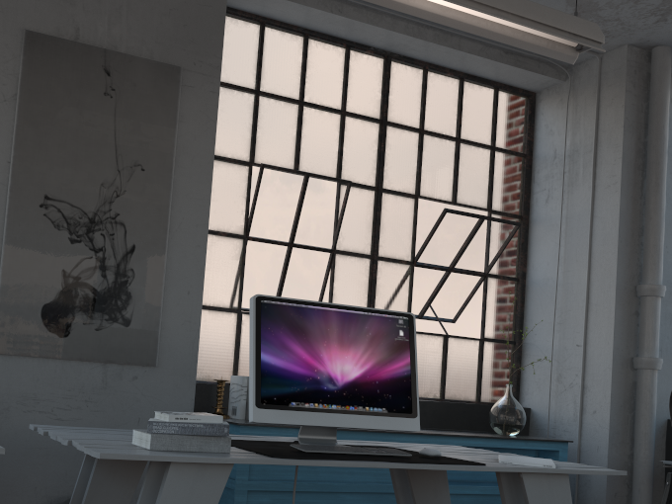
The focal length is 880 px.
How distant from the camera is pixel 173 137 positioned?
478cm

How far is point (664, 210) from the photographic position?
570 centimetres

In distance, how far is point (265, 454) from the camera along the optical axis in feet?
9.14

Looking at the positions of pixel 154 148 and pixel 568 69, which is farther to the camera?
pixel 568 69

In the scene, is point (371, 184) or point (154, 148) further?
point (371, 184)

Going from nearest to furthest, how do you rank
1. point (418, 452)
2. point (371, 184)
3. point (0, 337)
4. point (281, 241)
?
point (418, 452) < point (0, 337) < point (281, 241) < point (371, 184)

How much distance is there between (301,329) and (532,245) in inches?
135

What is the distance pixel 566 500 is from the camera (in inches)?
131

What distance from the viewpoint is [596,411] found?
5583mm

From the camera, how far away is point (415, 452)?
11.4ft

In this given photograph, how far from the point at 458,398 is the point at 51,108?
128 inches

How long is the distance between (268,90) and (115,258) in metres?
1.58

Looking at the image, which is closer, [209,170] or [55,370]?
[55,370]

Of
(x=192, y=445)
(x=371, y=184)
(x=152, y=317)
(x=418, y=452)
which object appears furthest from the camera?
(x=371, y=184)

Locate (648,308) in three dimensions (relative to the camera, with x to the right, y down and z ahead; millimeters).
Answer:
(1947, 361, 5594)

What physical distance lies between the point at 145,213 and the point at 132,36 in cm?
96

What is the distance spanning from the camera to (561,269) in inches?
238

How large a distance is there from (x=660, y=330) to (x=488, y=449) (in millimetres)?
1411

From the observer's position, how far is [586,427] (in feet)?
18.5

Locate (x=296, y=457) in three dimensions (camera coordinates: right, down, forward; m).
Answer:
(-0.12, 0.65, 2.75)

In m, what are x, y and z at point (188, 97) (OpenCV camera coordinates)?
(-0.82, -0.85, 4.87)

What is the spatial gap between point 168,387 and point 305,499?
3.10 feet

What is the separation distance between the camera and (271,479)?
443 cm
